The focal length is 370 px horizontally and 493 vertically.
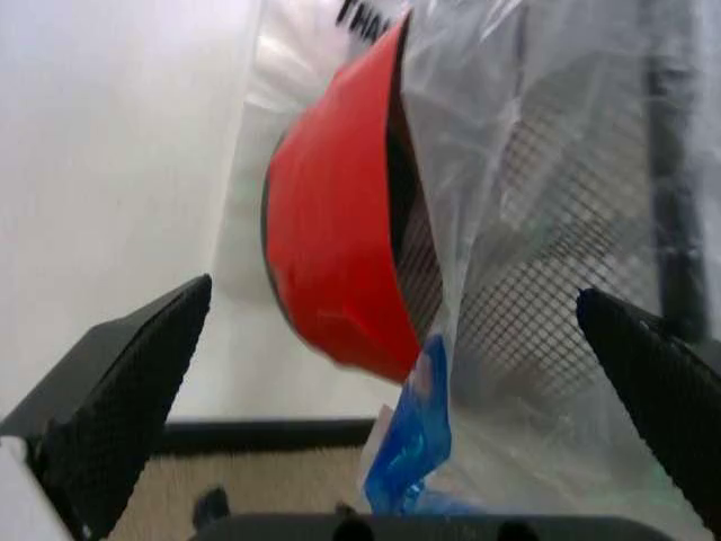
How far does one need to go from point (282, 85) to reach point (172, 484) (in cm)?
41.5

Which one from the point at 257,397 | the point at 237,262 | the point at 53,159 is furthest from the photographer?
the point at 257,397

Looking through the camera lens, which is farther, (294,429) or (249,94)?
(294,429)

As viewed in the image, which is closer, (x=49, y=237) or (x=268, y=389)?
(x=49, y=237)

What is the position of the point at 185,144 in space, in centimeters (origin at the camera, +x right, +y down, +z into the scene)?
(-17.9, -10.1, 37.3)

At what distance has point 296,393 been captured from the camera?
566 mm

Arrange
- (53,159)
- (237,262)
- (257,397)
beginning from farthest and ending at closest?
1. (257,397)
2. (237,262)
3. (53,159)

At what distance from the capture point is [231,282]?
44.1cm

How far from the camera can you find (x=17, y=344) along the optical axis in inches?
15.32

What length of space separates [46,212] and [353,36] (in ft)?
1.08

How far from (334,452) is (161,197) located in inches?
16.49

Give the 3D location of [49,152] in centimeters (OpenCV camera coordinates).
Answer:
(-28.8, -8.6, 33.4)

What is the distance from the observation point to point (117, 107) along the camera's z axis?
0.34 meters

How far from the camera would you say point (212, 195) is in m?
0.40

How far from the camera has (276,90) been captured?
360 mm

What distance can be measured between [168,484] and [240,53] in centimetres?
42.1

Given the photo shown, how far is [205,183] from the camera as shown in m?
0.39

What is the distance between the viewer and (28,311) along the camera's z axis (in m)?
0.38

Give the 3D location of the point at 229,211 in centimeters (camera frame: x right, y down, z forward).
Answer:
(-14.1, -5.2, 39.3)

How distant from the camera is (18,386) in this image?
0.41 metres

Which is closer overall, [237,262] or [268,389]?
[237,262]

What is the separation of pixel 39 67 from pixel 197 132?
12.7cm

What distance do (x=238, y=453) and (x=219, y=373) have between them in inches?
4.67
